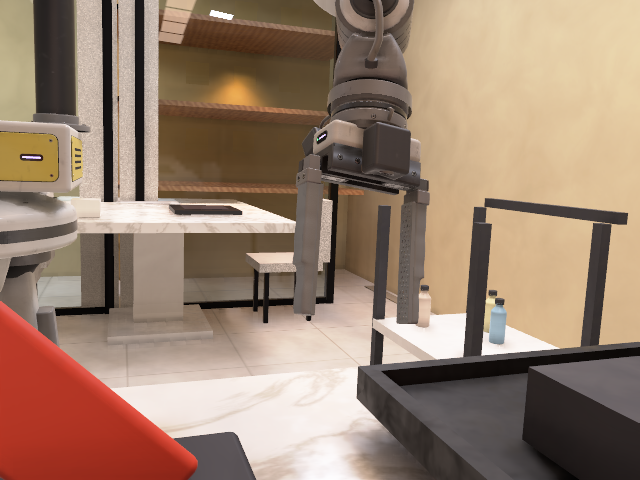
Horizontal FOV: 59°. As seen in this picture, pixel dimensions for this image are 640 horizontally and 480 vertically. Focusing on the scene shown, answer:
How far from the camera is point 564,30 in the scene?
298.6 cm

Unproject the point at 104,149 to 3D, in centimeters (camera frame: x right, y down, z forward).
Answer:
(-142.7, -59.9, 372.8)

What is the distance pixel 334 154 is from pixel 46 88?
536 millimetres

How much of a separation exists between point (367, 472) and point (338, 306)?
3917mm

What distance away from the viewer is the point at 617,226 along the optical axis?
105.30 inches

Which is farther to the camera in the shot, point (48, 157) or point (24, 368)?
point (48, 157)

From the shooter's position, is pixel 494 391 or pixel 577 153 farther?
pixel 577 153

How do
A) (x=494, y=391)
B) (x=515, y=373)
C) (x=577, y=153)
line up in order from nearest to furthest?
(x=494, y=391), (x=515, y=373), (x=577, y=153)

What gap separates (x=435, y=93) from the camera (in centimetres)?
421.0

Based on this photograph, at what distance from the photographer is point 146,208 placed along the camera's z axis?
3421mm

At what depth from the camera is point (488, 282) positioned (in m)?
3.616

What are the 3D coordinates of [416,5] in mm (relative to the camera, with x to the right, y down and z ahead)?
(766, -1862, 4471)

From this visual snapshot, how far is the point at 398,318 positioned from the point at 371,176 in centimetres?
11.7

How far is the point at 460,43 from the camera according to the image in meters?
3.897

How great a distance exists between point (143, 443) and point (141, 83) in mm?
3847

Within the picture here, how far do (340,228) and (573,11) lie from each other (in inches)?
130.29

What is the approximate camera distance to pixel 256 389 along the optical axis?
1.952 feet

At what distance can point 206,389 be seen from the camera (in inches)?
23.22

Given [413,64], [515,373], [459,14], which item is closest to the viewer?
[515,373]

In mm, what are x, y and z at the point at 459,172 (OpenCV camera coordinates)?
(971, -470, 3918)

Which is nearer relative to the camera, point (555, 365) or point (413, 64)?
point (555, 365)

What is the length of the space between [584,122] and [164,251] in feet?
8.193

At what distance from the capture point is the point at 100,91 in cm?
368.1
